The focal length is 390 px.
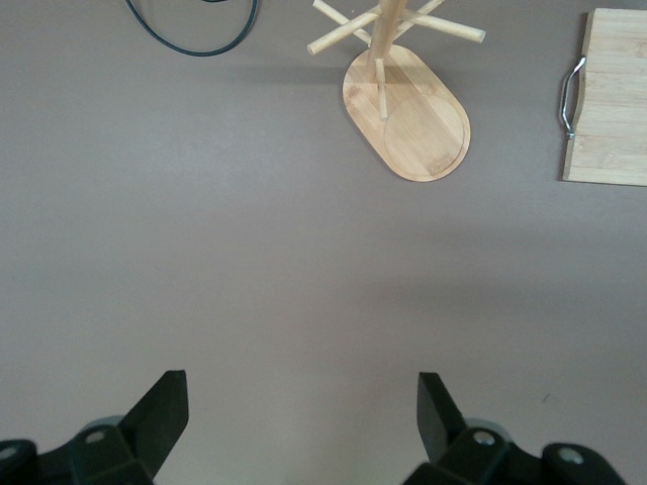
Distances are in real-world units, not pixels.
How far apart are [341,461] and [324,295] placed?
0.300 m

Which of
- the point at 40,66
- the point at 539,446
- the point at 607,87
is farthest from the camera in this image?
the point at 539,446

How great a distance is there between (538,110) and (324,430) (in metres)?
0.621

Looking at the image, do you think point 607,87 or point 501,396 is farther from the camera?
point 501,396

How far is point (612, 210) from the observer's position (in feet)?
1.974

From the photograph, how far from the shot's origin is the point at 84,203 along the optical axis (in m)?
0.630

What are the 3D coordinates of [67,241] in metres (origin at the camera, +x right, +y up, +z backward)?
(-0.427, 0.008, -0.640)

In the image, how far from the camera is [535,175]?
0.599m

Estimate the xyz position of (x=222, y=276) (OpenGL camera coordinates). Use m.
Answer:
(-0.169, -0.048, -0.640)

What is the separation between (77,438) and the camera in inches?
4.08

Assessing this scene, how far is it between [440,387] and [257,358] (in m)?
0.562

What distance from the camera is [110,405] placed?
681 millimetres

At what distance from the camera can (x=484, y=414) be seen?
2.161ft

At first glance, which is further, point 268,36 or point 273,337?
point 273,337

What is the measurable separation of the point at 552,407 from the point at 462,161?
1.444 feet

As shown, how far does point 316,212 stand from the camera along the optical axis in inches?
24.39

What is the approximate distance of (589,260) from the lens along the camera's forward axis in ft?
2.016

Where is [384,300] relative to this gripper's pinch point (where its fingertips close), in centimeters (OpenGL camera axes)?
(10.4, -2.5, -47.2)

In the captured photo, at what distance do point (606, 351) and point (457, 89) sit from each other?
1.594ft

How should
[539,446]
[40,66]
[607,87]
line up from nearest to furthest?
[607,87] < [40,66] < [539,446]

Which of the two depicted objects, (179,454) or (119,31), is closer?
(119,31)

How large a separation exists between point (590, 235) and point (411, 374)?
359 mm

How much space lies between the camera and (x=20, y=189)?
0.629 metres

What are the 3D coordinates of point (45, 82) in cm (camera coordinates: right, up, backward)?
(-43.6, 25.6, -60.3)

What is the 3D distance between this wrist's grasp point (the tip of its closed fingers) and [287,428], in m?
0.574

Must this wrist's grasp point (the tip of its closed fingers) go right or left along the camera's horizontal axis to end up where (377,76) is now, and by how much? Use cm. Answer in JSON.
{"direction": "right", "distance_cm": 7.2}

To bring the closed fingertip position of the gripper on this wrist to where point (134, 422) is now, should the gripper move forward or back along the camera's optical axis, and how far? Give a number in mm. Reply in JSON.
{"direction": "back", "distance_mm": 49}
